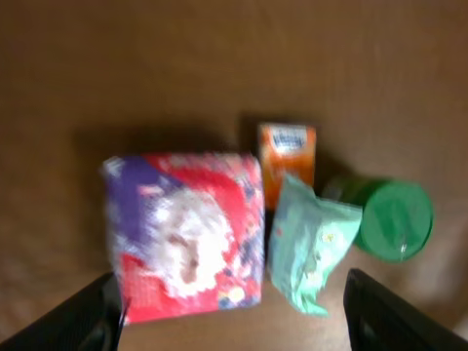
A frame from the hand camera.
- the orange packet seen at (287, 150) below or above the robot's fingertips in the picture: above
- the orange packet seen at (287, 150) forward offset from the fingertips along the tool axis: 20 centimetres
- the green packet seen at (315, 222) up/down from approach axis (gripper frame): 7 centimetres down
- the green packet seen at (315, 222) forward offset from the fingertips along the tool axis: 14 centimetres
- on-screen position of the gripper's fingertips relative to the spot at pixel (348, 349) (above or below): above
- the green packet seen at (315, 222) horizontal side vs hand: right
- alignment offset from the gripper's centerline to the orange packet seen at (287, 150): 5 centimetres to the right, 3 centimetres down
